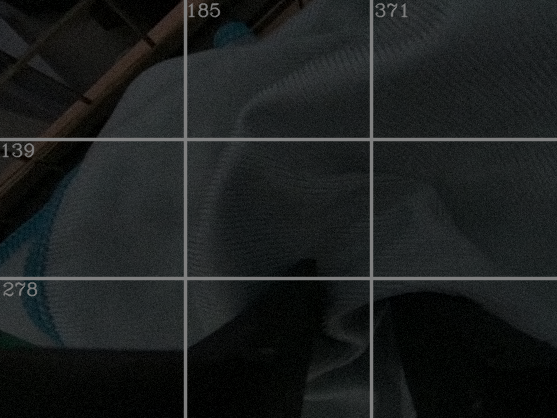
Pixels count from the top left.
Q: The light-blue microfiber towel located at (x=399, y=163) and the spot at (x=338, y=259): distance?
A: 2.8 cm
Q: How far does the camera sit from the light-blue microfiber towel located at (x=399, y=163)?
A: 9.1 cm
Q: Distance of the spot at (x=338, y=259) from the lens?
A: 9.4 cm
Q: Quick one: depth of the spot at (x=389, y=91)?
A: 7.9 cm
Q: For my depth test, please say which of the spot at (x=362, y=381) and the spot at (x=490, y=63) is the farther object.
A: the spot at (x=362, y=381)
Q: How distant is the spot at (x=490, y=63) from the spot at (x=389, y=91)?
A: 2.0 cm
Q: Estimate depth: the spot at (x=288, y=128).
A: 8.7 cm
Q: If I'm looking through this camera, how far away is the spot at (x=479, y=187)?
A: 9.1 cm
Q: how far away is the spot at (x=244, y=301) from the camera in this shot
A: 9.1 cm
